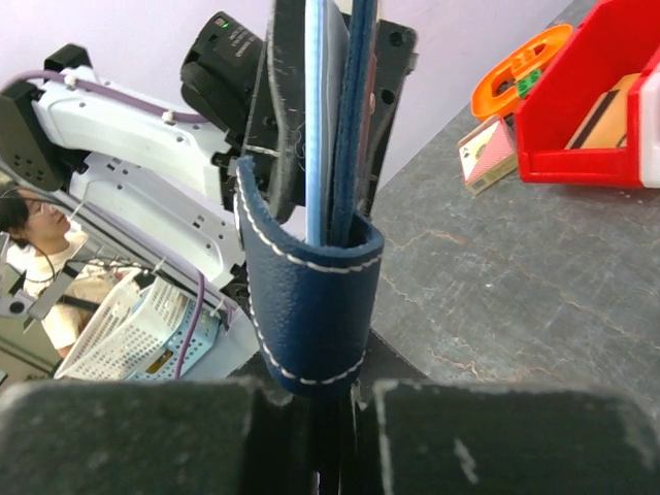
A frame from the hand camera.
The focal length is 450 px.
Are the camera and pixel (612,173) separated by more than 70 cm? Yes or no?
No
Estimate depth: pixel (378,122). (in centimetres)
Around 20.6 cm
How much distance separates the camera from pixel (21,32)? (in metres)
Around 0.673 m
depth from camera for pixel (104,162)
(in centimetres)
Around 45.3 cm
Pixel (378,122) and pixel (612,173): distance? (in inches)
Around 8.9 in
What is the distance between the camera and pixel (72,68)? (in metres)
Around 0.403 m
